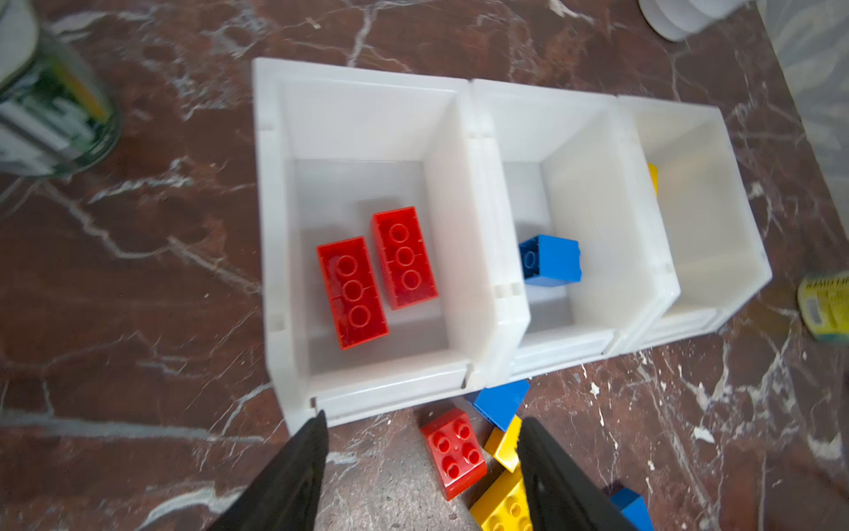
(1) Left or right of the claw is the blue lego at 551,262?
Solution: right
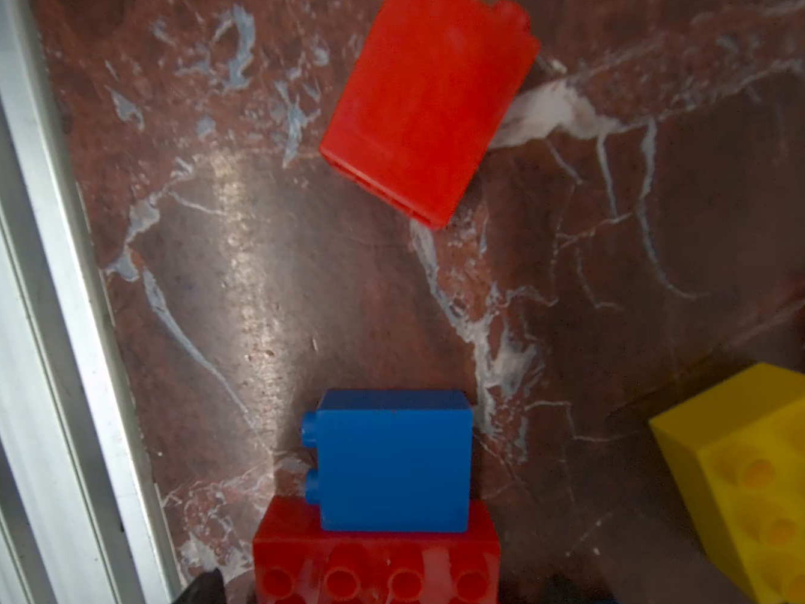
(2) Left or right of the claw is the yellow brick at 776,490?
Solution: right
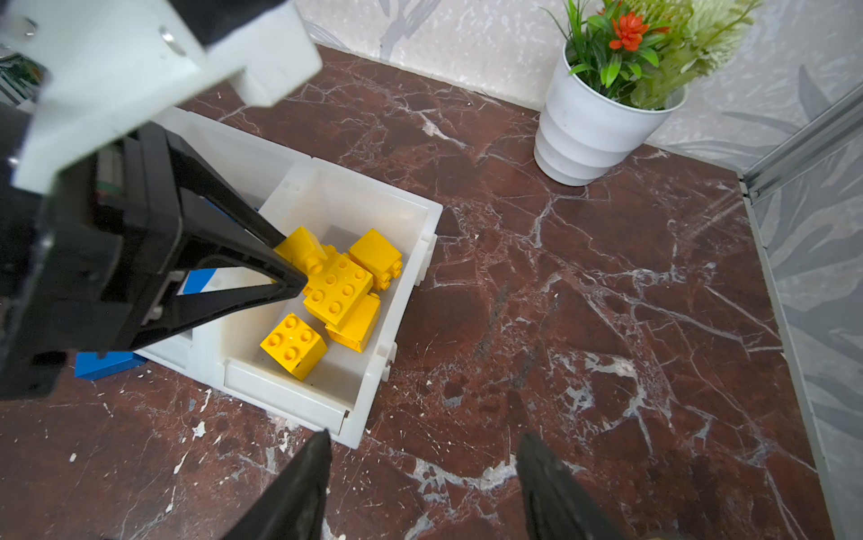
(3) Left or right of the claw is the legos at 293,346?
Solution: left
